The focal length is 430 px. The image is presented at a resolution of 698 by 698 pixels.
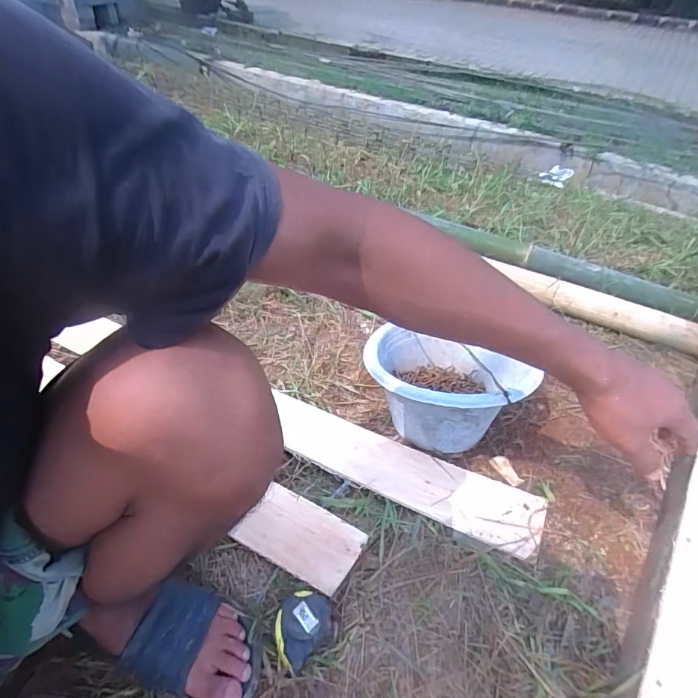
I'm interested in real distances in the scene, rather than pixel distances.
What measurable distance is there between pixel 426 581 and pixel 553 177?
2274mm

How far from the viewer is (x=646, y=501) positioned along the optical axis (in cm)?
63.3

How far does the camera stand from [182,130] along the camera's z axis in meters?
0.209

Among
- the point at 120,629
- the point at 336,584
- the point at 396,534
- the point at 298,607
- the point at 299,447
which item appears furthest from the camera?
the point at 299,447

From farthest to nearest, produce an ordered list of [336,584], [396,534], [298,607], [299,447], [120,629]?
[299,447], [396,534], [336,584], [298,607], [120,629]

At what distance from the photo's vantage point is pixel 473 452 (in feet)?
2.306

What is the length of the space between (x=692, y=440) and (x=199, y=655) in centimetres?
54.9

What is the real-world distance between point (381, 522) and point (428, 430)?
15.7 centimetres

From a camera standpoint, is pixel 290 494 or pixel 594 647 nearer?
pixel 594 647

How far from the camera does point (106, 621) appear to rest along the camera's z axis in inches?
16.07

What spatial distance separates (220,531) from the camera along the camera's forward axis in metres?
0.289

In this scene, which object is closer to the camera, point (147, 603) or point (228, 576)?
point (147, 603)

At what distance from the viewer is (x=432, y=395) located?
592mm

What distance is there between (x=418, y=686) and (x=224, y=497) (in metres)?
0.415

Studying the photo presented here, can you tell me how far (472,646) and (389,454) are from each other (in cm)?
27.2

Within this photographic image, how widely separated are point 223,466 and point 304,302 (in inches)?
32.44

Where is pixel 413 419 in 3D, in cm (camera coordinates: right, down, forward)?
(9.7, 11.2, 66.1)

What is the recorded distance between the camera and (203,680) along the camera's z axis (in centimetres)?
43.9

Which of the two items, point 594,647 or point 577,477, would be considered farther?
point 577,477

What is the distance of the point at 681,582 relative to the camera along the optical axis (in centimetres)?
49.2

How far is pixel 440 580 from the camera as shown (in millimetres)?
556

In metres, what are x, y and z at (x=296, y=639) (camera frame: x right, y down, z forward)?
(-0.062, 0.338, 0.472)

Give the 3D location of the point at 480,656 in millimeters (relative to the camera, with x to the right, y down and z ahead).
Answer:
(153, 362, 491)
